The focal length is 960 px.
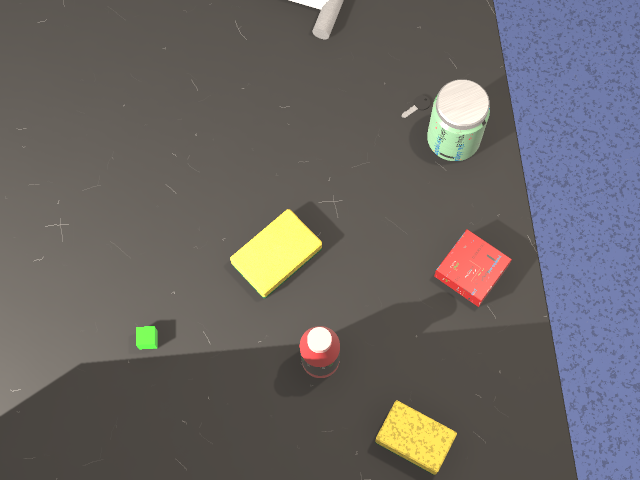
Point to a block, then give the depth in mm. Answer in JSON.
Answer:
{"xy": [146, 337], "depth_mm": 1273}

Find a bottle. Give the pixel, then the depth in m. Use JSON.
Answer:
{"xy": [320, 351], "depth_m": 1.180}

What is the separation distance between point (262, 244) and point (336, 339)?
0.189 metres

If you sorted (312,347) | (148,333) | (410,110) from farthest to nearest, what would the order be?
(410,110) → (148,333) → (312,347)

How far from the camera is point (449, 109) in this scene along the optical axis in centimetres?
128.7

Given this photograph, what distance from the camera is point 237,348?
1.292 meters

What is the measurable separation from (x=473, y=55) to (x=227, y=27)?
37.6 cm

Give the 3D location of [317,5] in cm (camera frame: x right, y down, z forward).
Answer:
(-0.4, -35.6, 145.7)

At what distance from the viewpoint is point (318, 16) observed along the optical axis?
1447 millimetres

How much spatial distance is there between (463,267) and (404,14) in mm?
425

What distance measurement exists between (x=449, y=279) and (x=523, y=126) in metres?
1.032

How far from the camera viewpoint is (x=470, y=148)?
4.418 feet

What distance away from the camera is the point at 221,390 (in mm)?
1272

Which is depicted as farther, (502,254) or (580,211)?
(580,211)

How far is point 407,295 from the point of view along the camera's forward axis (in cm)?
131.4

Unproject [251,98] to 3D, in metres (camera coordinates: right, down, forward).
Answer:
(-0.102, -0.210, 1.423)

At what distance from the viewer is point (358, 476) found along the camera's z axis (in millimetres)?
1231

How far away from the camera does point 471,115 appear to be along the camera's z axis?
50.52 inches

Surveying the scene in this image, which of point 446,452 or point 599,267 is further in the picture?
point 599,267
